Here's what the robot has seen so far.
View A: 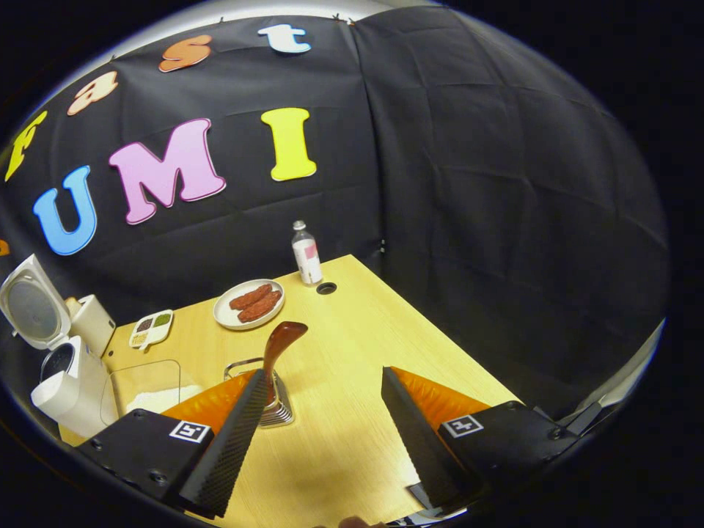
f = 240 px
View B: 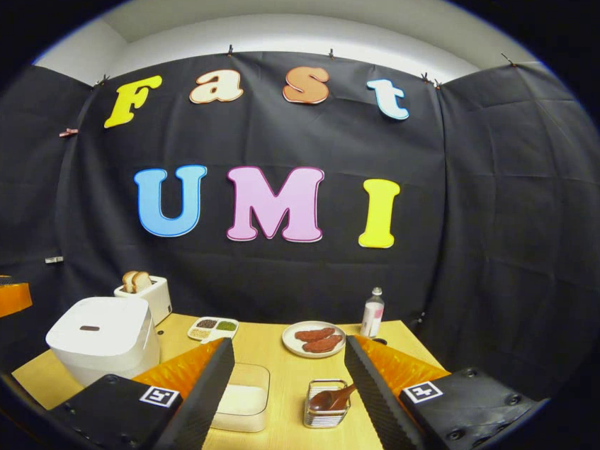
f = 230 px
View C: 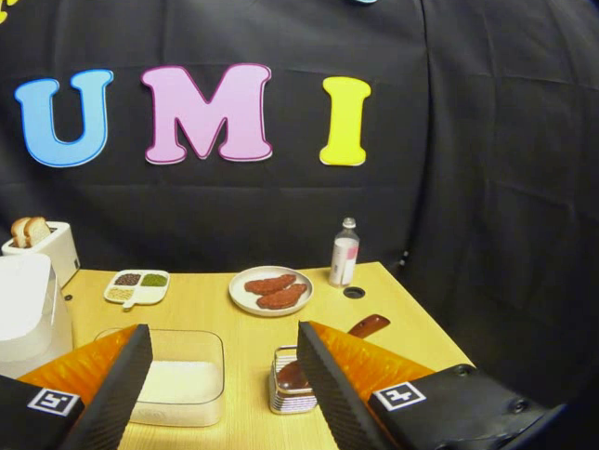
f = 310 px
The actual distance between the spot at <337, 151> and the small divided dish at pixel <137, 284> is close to 74 cm.
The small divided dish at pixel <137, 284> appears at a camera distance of 67 cm.
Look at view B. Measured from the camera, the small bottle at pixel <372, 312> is 65 cm away.
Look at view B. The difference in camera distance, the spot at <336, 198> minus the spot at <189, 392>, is 84 cm.
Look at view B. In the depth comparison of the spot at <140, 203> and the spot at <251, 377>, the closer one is the spot at <251, 377>.
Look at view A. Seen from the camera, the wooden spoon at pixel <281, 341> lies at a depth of 24 cm.
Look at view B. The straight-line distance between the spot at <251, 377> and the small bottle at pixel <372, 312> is 43 cm.
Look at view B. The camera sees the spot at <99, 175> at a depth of 70 cm.
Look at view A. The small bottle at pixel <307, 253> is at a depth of 61 cm.
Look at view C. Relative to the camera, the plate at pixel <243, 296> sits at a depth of 70 cm.
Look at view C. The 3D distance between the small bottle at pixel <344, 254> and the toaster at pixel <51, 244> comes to 73 cm.
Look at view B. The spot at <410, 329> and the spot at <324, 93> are 137 cm apart.
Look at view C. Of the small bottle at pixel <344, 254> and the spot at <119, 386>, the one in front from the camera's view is the spot at <119, 386>.
